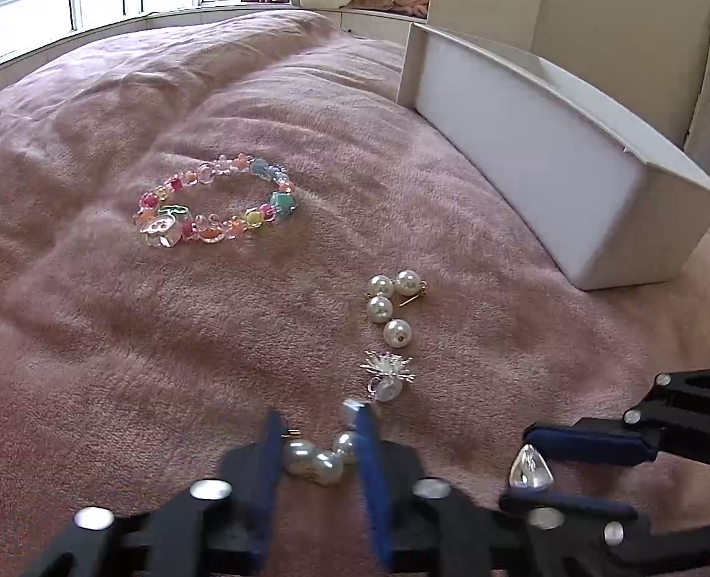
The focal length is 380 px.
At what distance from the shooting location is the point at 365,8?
136.7 centimetres

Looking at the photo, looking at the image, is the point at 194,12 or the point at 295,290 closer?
the point at 295,290

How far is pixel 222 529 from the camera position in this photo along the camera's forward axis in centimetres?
6.3

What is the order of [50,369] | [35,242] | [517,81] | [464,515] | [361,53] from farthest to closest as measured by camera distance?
[361,53] → [517,81] → [35,242] → [50,369] → [464,515]

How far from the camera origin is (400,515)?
7.0 cm

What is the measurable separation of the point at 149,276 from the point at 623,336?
25.8cm

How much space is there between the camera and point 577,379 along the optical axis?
16.4 cm

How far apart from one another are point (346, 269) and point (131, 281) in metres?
0.097

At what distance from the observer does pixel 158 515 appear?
0.060 m

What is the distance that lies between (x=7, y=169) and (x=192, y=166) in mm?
138

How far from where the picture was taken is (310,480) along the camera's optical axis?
11.0 centimetres

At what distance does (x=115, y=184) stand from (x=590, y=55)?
5.236 feet

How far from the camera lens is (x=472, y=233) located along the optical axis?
218 mm

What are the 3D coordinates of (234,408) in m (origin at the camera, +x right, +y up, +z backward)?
(-0.040, -0.040, -0.119)

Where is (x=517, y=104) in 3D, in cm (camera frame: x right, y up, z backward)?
(11.7, 13.1, -23.2)

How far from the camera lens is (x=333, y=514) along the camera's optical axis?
4.11 inches

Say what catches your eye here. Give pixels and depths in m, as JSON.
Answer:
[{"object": "pearl earring", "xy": [318, 457], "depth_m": 0.115}]

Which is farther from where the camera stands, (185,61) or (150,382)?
(185,61)
